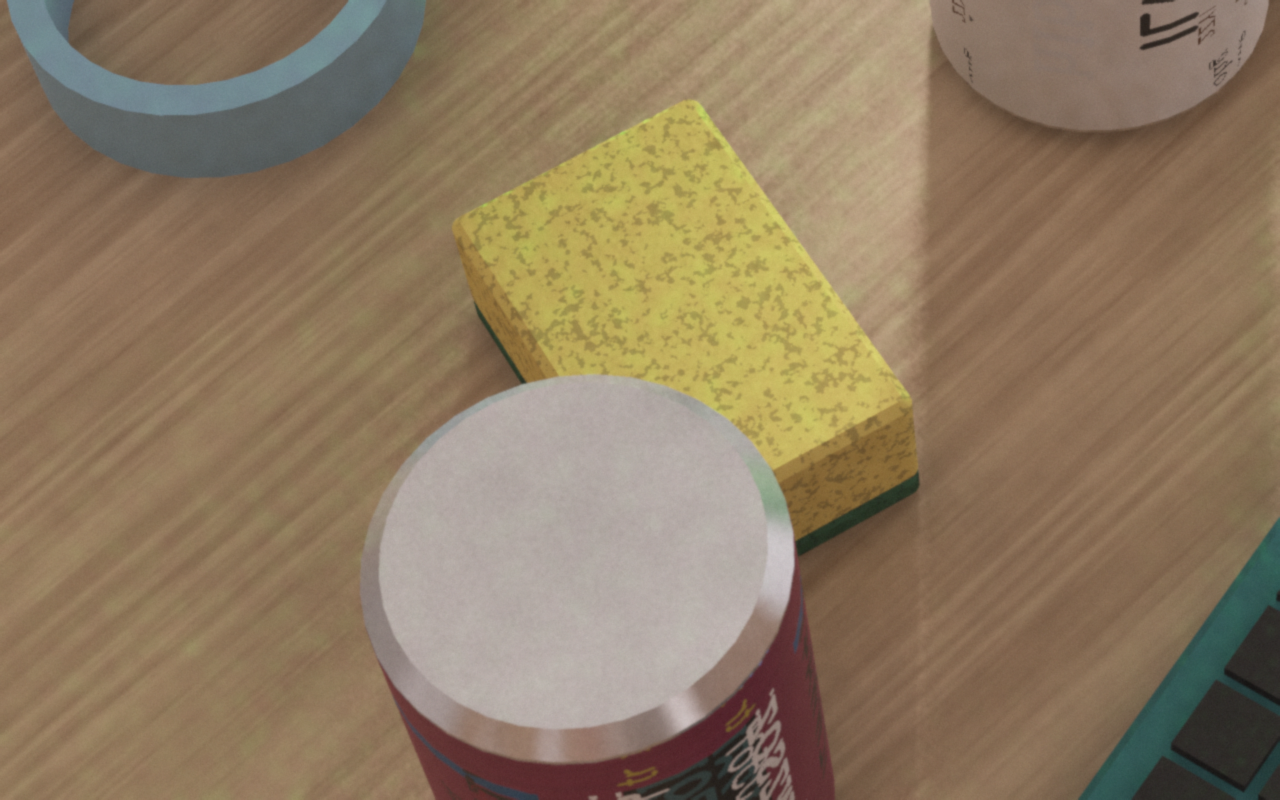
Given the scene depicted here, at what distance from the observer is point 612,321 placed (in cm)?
67.2

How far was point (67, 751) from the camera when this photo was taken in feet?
2.218

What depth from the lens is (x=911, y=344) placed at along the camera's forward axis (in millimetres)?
702

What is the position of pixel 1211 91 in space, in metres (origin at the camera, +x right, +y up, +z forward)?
(0.123, 0.066, 0.718)

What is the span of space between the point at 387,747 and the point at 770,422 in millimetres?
101

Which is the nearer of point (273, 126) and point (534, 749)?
point (534, 749)

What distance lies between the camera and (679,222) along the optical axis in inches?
26.85

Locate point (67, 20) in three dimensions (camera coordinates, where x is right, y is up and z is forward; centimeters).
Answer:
(-13.2, 8.8, 77.2)

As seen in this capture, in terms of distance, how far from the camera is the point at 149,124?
0.730 m

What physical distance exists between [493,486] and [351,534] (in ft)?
0.432

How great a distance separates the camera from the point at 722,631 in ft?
1.801

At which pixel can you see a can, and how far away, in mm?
(595, 603), 554 mm

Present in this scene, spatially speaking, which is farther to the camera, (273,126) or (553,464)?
(273,126)

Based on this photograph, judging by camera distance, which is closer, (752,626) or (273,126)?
(752,626)

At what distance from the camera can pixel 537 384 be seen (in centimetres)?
58.0

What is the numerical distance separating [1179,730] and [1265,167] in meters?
0.141

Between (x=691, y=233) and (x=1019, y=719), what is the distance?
119 millimetres

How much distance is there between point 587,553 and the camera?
55.9cm
